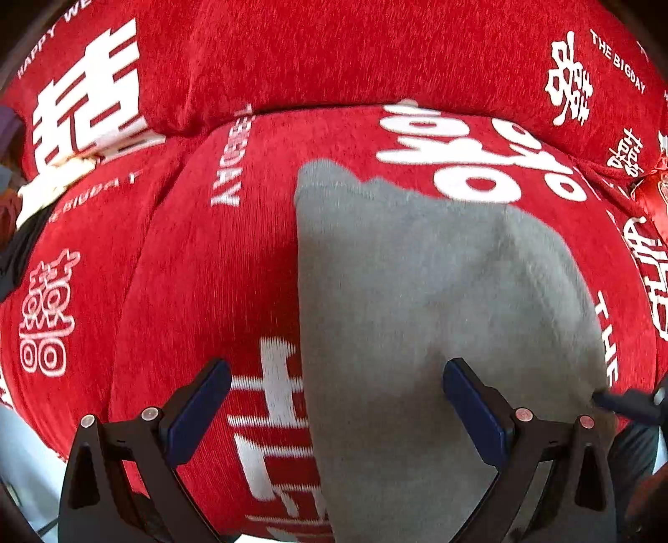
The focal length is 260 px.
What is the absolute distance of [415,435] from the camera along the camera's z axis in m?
0.10

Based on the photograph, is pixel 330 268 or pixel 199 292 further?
pixel 199 292

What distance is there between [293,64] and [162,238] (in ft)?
0.86

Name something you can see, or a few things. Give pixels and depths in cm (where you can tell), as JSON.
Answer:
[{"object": "grey garment", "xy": [438, 313], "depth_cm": 12.7}, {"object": "red ribbon ornament", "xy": [651, 196]}, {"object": "red back cushion", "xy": [375, 54]}]

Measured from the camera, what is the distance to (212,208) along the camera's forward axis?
216mm

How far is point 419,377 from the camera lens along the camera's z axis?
0.362 ft

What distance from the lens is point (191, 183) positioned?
0.821ft

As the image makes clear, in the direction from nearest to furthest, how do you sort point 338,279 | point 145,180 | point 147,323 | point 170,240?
point 338,279 < point 147,323 < point 170,240 < point 145,180

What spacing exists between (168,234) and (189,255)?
0.05 metres

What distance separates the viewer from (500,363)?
11.3cm

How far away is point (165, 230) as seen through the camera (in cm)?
21.9

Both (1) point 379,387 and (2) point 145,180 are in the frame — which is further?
(2) point 145,180

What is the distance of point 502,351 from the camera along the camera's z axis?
0.12 m

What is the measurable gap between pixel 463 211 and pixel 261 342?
16.6 centimetres

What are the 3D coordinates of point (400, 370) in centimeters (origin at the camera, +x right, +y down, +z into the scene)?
(3.0, 4.0, 11.2)

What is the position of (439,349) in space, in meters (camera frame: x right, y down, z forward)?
(0.051, 0.032, 0.117)

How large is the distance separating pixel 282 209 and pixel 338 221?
0.08 meters

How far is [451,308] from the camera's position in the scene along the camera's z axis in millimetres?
129
